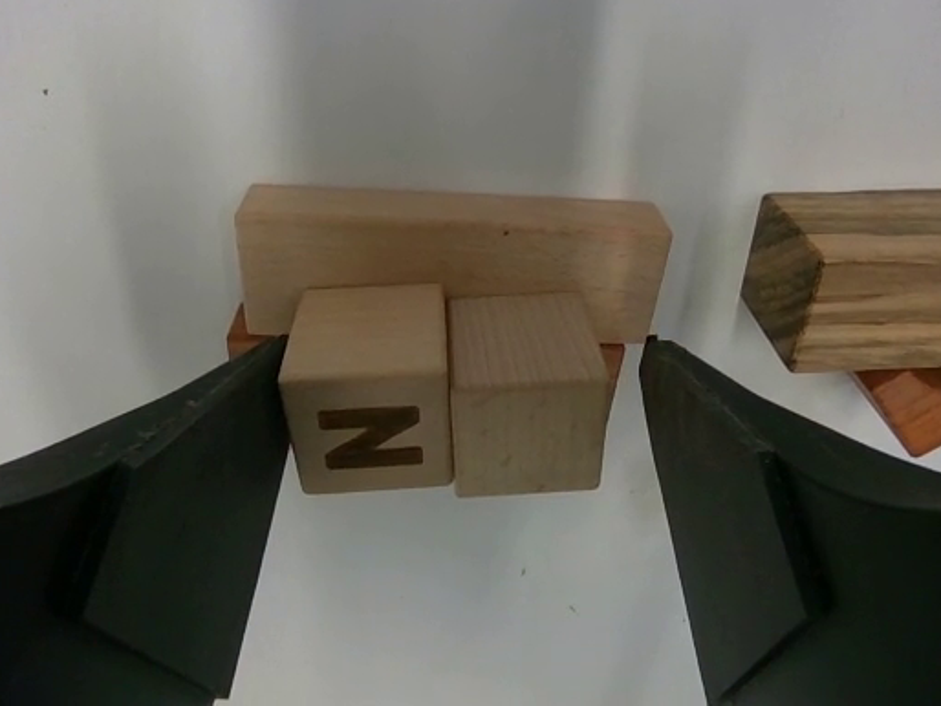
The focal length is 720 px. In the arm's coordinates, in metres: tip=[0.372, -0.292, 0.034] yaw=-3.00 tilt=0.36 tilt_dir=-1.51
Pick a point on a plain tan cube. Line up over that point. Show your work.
Plain tan cube: pixel (529, 392)
Going straight down, the gripper lands at: (466, 357)
Error right in the image: about 0.011 m
Error up in the image: about 0.007 m (measured in the arm's xy plane; from this camera angle, the point appears below the landing spot)
Image right, in the arm's axes = (cos(yaw), sin(yaw)) = (cos(-3.00), sin(-3.00)) = (-0.990, -0.141)
Image up, in the arm's axes = (-sin(yaw), cos(yaw)) = (0.141, -0.990)
Move = error right * image right + error up * image up = 0.011 * (-0.990, -0.141) + 0.007 * (0.141, -0.990) = (-0.010, -0.008) m
Target = tip + move = (0.372, -0.292) + (-0.010, -0.008) = (0.362, -0.300) m
Length of the move = sqrt((-0.010)^2 + (-0.008)^2) = 0.013 m
Lined up already (within 0.02 m)? 0.013 < 0.02, so yes
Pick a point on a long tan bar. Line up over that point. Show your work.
Long tan bar: pixel (453, 242)
Going straight down, the gripper lands at: (466, 357)
Error right in the image: about -0.002 m
Error up in the image: about 0.021 m
Image right, in the arm's axes = (cos(yaw), sin(yaw)) = (cos(-3.00), sin(-3.00)) = (-0.990, -0.141)
Image up, in the arm's axes = (-sin(yaw), cos(yaw)) = (0.141, -0.990)
Move = error right * image right + error up * image up = -0.002 * (-0.990, -0.141) + 0.021 * (0.141, -0.990) = (0.005, -0.021) m
Target = tip + move = (0.372, -0.292) + (0.005, -0.021) = (0.377, -0.313) m
Length of the move = sqrt(0.005^2 + (-0.021)^2) = 0.022 m
Lined up already (within 0.02 m)? 0.022 >= 0.02, so no
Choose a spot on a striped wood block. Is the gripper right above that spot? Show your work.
Striped wood block: pixel (914, 277)
Going straight down, the gripper lands at: (466, 357)
Error right in the image: about 0.089 m
Error up in the image: about 0.018 m
Image right, in the arm's axes = (cos(yaw), sin(yaw)) = (cos(-3.00), sin(-3.00)) = (-0.990, -0.141)
Image up, in the arm's axes = (-sin(yaw), cos(yaw)) = (0.141, -0.990)
Move = error right * image right + error up * image up = 0.089 * (-0.990, -0.141) + 0.018 * (0.141, -0.990) = (-0.086, -0.030) m
Target = tip + move = (0.372, -0.292) + (-0.086, -0.030) = (0.286, -0.322) m
Length of the move = sqrt((-0.086)^2 + (-0.030)^2) = 0.091 m
Lined up (within 0.02 m)? 0.091 >= 0.02, so no
